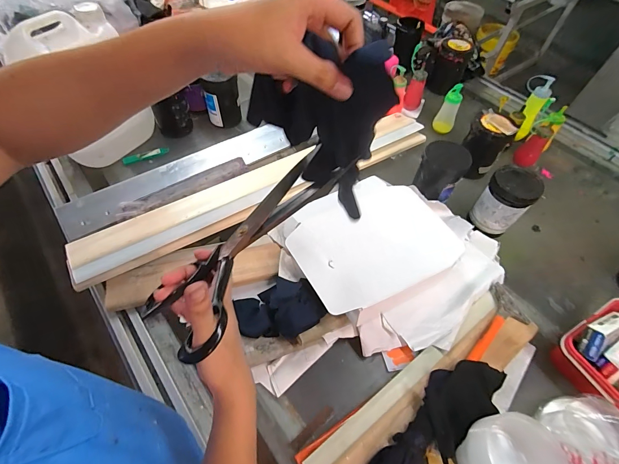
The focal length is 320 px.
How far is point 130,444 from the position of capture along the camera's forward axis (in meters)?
0.308

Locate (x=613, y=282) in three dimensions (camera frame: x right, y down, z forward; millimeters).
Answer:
(692, 115, 735)

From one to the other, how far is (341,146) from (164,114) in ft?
2.522

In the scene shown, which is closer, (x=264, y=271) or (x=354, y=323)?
(x=354, y=323)

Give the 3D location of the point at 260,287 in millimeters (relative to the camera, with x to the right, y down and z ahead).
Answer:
(-108, 123, 713)

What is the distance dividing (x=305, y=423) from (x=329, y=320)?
0.601 feet

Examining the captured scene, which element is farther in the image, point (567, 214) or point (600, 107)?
point (600, 107)

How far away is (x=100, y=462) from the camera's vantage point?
27.1 centimetres

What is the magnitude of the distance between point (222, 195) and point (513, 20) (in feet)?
6.508

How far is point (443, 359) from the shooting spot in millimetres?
614

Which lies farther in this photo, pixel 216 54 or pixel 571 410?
pixel 571 410

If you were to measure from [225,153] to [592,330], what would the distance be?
86.8cm

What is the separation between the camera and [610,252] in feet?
2.576

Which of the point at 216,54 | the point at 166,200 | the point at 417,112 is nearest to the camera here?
the point at 216,54

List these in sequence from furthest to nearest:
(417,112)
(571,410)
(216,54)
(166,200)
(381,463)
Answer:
(417,112) > (166,200) > (571,410) > (381,463) > (216,54)

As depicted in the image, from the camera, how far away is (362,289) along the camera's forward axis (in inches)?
23.57

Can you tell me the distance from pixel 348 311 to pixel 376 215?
9.46 inches

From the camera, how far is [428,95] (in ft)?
3.781

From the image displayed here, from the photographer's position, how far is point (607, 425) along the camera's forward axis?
0.519m

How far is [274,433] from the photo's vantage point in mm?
562

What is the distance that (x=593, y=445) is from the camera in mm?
506

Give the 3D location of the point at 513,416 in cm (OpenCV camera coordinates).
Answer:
(31.1, 28.2, 49.3)

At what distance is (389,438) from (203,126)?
939 mm
